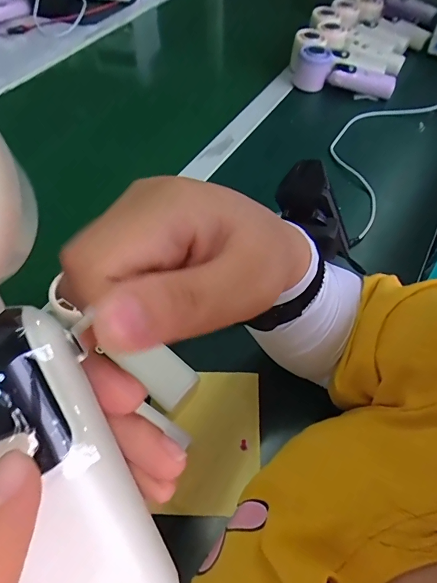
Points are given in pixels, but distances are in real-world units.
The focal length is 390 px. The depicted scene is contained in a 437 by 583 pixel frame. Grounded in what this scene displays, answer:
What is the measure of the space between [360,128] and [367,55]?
17.4 cm

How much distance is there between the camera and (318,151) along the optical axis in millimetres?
597

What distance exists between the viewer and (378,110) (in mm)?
602

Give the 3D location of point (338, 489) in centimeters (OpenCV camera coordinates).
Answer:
(6.8, 11.2, 22.1)

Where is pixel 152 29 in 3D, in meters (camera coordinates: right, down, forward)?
(-0.188, -0.741, 1.101)

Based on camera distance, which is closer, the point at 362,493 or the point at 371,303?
the point at 362,493

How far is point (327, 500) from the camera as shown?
222 millimetres

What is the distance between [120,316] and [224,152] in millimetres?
531

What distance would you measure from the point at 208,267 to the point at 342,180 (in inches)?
19.08

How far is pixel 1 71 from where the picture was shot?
0.73 meters

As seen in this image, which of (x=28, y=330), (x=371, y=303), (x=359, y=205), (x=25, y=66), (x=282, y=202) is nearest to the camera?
(x=28, y=330)

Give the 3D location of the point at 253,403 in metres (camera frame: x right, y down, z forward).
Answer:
(0.031, 0.101, 0.351)

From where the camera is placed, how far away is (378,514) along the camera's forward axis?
0.20 meters

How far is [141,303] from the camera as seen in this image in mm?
108

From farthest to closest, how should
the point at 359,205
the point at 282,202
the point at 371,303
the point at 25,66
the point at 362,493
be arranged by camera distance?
the point at 25,66 → the point at 359,205 → the point at 371,303 → the point at 282,202 → the point at 362,493

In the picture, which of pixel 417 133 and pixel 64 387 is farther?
pixel 417 133

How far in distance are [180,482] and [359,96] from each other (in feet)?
2.14

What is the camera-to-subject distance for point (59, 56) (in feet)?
2.44

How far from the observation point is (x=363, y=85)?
0.64 meters

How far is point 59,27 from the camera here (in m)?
0.83

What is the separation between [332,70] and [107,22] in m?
0.52

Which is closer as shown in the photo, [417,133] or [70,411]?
[70,411]

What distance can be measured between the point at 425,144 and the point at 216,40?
3.028 feet
